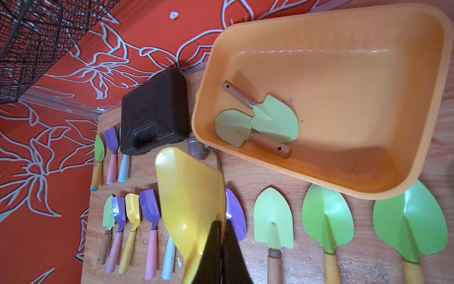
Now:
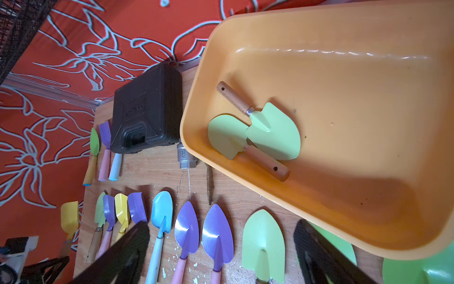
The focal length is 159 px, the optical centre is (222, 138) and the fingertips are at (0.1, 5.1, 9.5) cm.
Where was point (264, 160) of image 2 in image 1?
[269, 143]
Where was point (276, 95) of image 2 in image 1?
[274, 88]
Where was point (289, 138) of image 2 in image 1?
[288, 123]
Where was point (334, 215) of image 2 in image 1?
[332, 179]
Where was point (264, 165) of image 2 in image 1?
[269, 147]
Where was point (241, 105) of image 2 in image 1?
[244, 100]
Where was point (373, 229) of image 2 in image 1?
[363, 186]
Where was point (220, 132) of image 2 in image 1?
[226, 125]
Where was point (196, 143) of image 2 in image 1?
[206, 135]
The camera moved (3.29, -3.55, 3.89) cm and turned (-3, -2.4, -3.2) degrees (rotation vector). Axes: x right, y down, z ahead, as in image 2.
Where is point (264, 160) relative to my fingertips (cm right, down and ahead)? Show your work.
In image 1: (269, 143)
Lens distortion: small
With the camera's turn undone = (269, 143) rotated by (3, 2.4, 3.2) degrees = (276, 138)
Shift in y = 138 - 160 = -22 px
Pixels from centre = 138 - 138 = 0 px
Depth = (focal length * move down - pixels from centre * move ahead) / shift = (159 * (-3.55) - 0 * 3.89) / (-22) = (-564.45 - 0) / (-22) = -564.45 / (-22) = 25.7 cm
Right of the camera ~ 6.9 cm
Down from the camera ~ 3.3 cm
Offset = (right, down, depth) - fingertips = (6.9, 3.3, 25.7) - (0.1, 5.1, 9.5) = (6.8, -1.8, 16.2) cm
Is that point where the fingertips would close? no
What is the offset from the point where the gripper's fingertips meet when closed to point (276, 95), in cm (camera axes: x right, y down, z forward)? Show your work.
In image 1: (274, 88)
Lens distortion: small, but non-square pixels can throw off triangulation
Depth ~ 29.5 cm
Right of the camera ~ 10.1 cm
Down from the camera ~ -7.5 cm
Offset = (right, down, depth) - fingertips = (10.1, -7.5, 29.5) - (0.1, 5.1, 9.5) = (10.0, -12.6, 20.0) cm
Is that point where the fingertips would close? no
